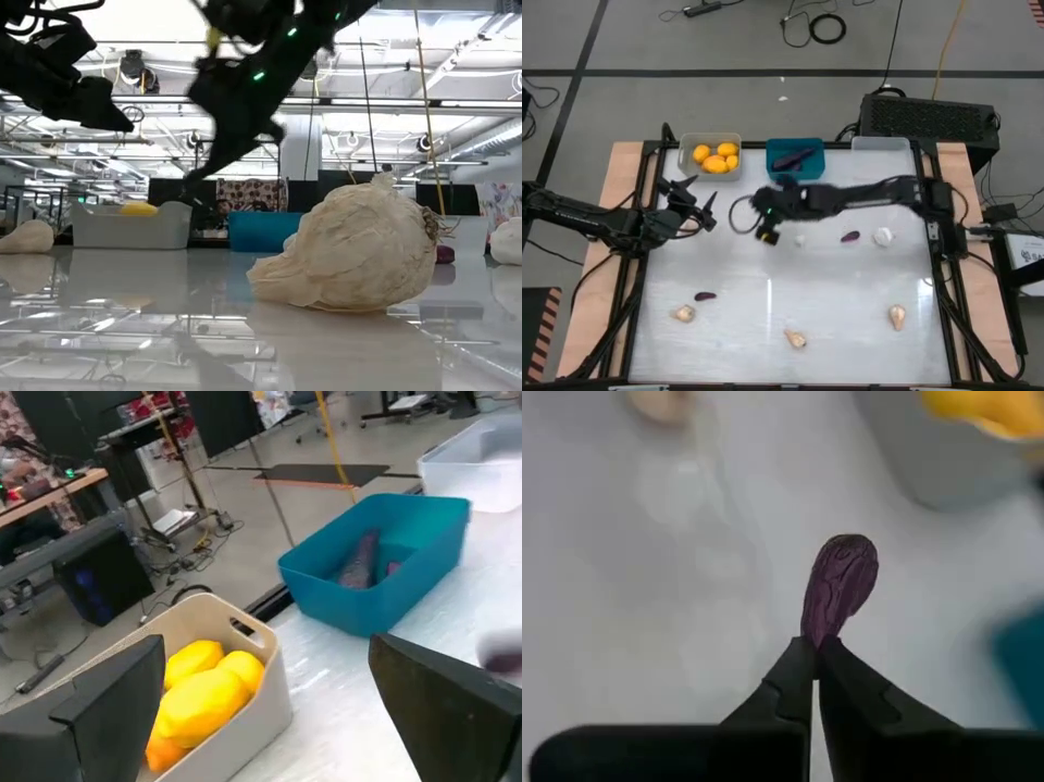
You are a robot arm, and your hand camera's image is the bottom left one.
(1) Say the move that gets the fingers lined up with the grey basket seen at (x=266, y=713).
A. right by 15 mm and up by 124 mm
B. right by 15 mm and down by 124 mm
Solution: B
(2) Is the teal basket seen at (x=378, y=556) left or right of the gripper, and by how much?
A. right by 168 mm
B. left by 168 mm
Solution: A
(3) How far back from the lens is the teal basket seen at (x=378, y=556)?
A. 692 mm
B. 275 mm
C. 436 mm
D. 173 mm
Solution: C
